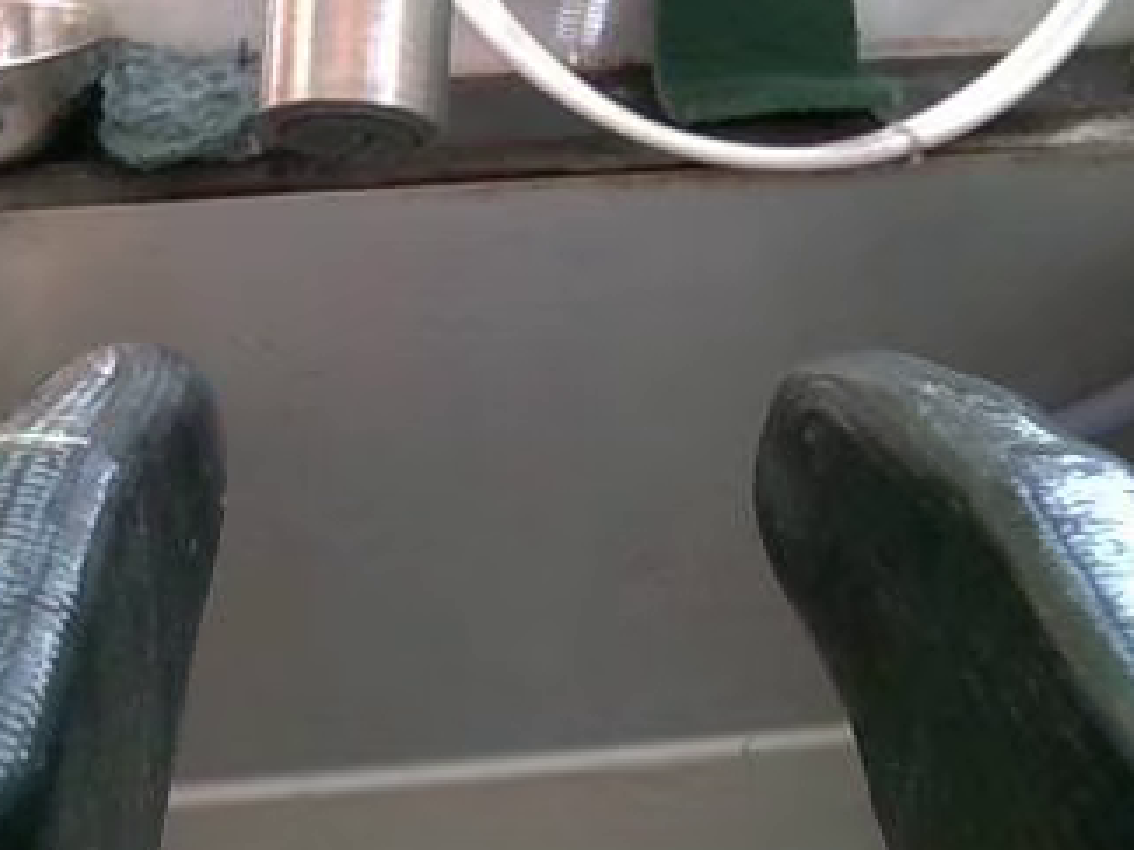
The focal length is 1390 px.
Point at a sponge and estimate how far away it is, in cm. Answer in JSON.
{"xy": [757, 36], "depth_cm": 43.3}
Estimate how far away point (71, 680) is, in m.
0.06
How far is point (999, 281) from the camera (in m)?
0.43
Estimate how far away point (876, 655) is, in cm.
8.6
